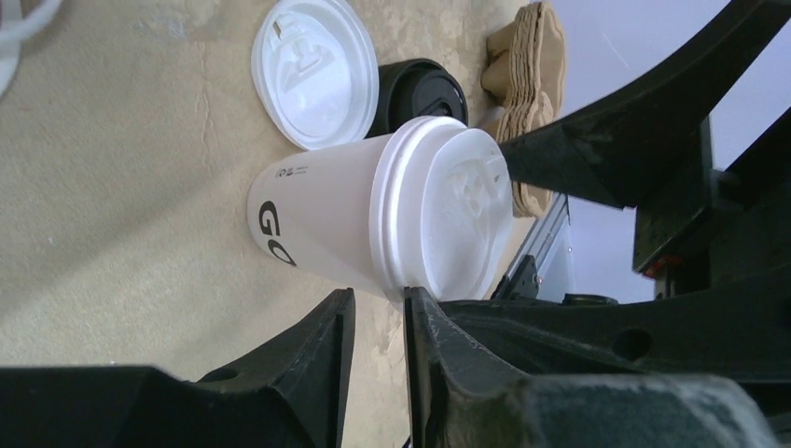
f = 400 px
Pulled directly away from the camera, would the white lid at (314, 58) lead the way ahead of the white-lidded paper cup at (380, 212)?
yes
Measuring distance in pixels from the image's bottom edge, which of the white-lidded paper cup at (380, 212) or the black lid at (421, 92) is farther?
the black lid
